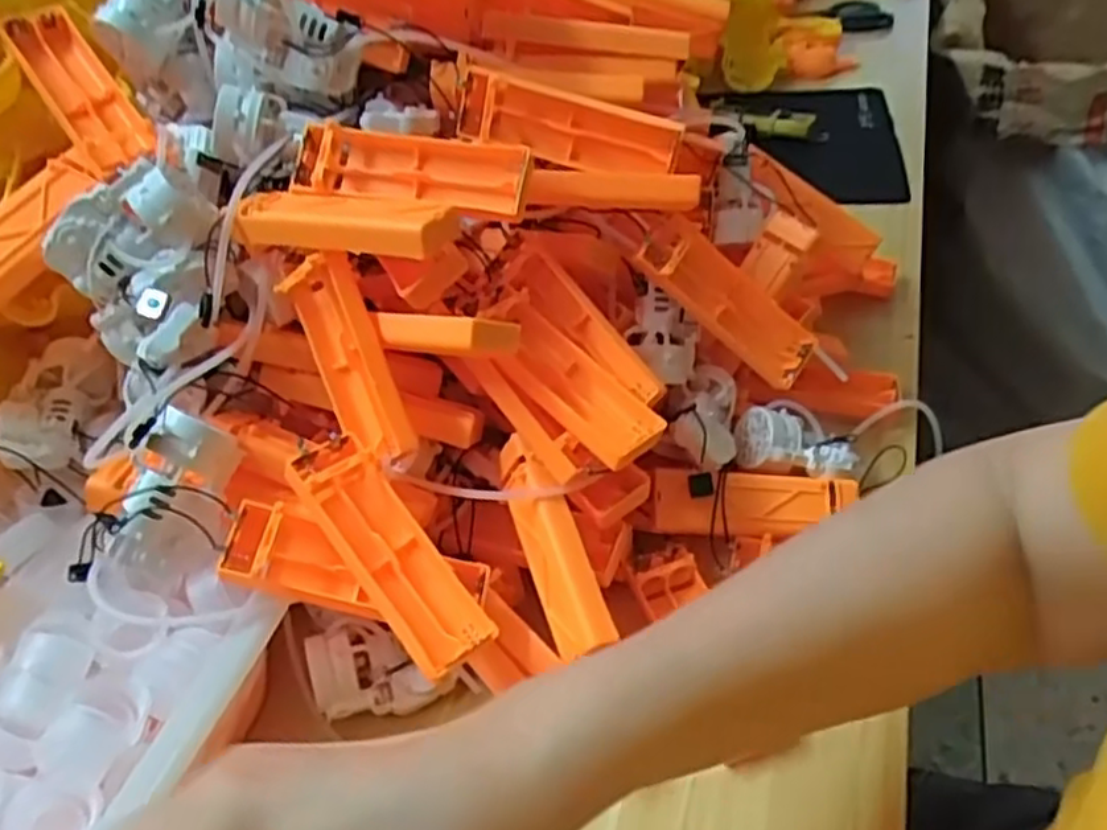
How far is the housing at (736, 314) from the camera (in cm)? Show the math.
Opposite edges: (649, 232), (800, 369)
Real size ≈ 10.5 cm
Size in the image = sqrt((800 - 649)^2 + (369 - 232)^2) = 204 px
Focal length ≈ 880 px
Depth = focal length * real size / size in the image = 880 * 10.5 / 204 = 45.3 cm
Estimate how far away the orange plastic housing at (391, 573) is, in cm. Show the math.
Opposite edges: (312, 449), (464, 657)
Real size ≈ 10.8 cm
Size in the image = sqrt((464 - 312)^2 + (657 - 449)^2) = 258 px
Depth = focal length * real size / size in the image = 880 * 10.8 / 258 = 36.8 cm
